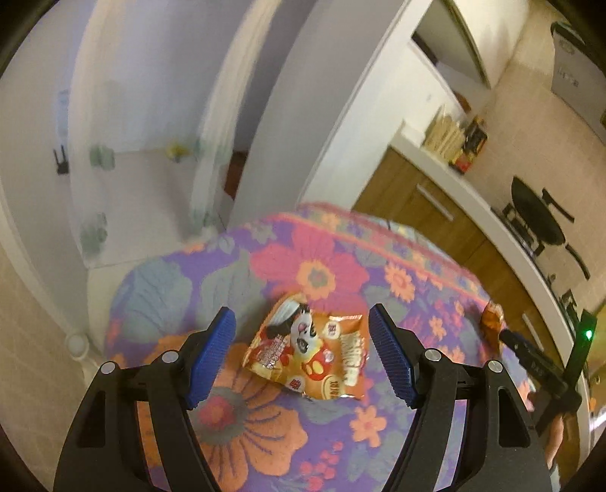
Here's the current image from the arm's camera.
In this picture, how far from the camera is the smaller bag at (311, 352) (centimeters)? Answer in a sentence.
The smaller bag at (311, 352) has a depth from the camera of 15.0 cm.
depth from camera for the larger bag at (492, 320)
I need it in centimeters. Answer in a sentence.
Seen from the camera, the larger bag at (492, 320) lies at a depth of 24.0 cm.
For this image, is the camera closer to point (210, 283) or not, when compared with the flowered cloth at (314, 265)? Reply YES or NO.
YES.
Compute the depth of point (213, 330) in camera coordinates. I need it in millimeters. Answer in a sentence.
Along the camera's viewing axis, point (213, 330) is 90 mm out.
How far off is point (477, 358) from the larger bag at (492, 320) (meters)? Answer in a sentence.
Measured in 3D, the distance from the larger bag at (492, 320) to point (477, 358) is 0.060 m.
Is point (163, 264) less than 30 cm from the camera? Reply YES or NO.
YES.
